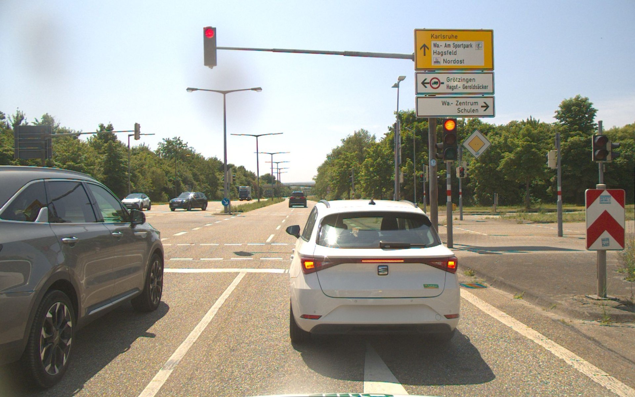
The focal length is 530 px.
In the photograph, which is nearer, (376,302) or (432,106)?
(376,302)

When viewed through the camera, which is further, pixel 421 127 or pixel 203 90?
pixel 421 127

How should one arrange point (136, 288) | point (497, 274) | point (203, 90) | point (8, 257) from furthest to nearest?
point (203, 90)
point (497, 274)
point (136, 288)
point (8, 257)

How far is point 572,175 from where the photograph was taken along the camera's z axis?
55969 millimetres

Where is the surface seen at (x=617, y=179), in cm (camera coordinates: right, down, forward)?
(3152, -164, 5705)

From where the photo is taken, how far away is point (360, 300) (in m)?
4.70

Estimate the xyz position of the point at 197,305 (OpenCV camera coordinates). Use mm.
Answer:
(-1697, 1429, 7246)

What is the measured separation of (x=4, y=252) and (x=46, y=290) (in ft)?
1.73

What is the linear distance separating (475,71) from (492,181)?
4064 cm

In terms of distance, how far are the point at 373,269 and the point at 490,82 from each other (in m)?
13.9

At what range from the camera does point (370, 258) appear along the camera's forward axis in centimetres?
476

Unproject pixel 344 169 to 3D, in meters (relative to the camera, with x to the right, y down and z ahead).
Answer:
(2.89, -3.27, 72.08)

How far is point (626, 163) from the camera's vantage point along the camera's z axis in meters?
55.5

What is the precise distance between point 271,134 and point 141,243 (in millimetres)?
64612

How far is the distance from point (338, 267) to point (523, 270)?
19.9 feet

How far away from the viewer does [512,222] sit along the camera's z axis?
27.7 m

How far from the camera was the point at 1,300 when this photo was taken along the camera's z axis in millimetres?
3585

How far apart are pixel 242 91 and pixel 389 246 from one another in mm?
37156

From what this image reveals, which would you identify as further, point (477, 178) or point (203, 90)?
point (477, 178)

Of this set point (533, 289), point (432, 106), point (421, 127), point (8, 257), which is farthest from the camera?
point (421, 127)

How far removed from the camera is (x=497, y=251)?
44.7 ft

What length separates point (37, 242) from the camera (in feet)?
13.5

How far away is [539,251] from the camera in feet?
44.1
